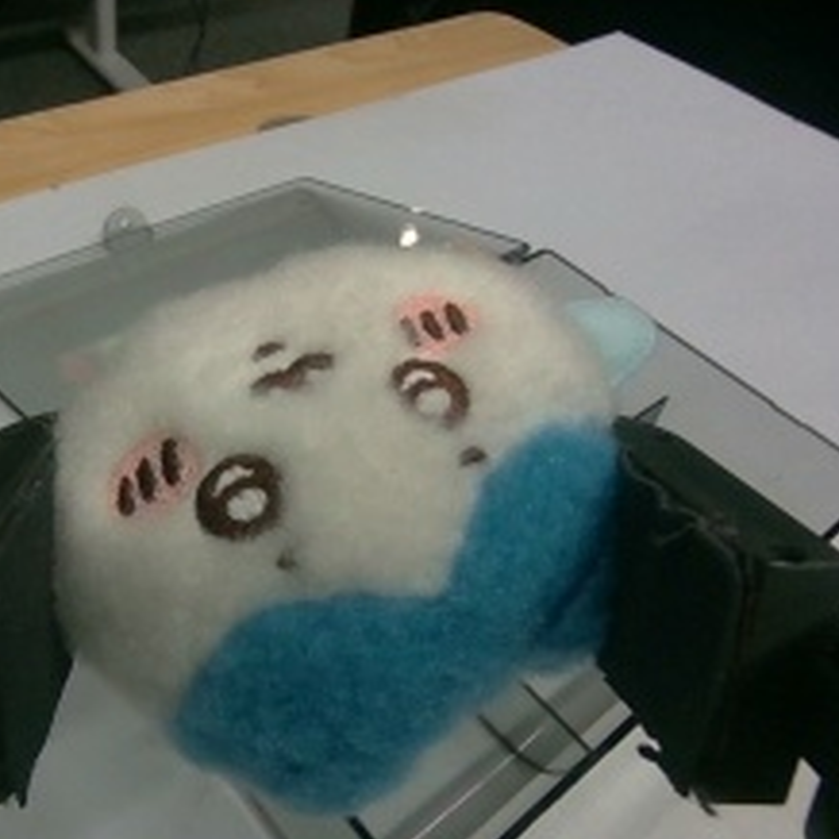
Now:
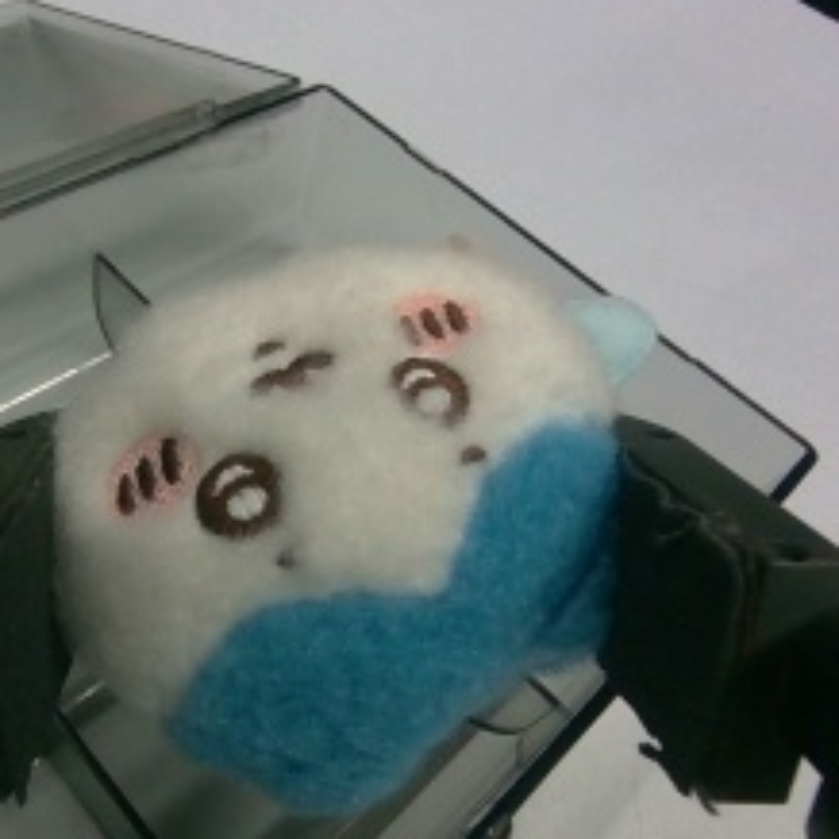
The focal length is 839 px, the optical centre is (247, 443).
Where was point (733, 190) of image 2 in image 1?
[826, 308]
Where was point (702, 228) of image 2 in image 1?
[803, 337]
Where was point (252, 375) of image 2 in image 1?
moved
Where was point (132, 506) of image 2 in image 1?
on the gripper
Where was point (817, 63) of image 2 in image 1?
out of view
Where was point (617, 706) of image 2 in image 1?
hidden
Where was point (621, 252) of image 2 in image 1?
[742, 354]
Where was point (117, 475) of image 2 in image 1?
on the gripper
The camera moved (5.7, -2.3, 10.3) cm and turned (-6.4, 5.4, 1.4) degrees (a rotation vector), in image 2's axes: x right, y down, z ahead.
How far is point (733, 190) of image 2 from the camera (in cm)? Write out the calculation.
In image 1: (826, 308)
Lens distortion: small
With the camera's turn undone = (826, 308) rotated by (6.4, -5.4, -1.4) degrees = (724, 208)
Disparity in y = 208 - 190 = 18 px
Pixels from centre = 208 - 443 = -235 px
Depth = (focal length · move down - pixels from centre · move ahead) / disparity = (839 · (-2.3) - (-235) · 10.3) / 18 = (-1929.7 - (-2420.5)) / 18 = 490.8 / 18 = 27.3 cm
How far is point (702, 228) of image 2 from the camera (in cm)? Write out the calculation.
In image 1: (803, 337)
Lens distortion: small
With the camera's turn undone = (803, 337) rotated by (6.4, -5.4, -1.4) degrees = (702, 236)
Disparity in y = 236 - 228 = 8 px, too small to triangulate
Estimated depth ≈ 25.2 cm
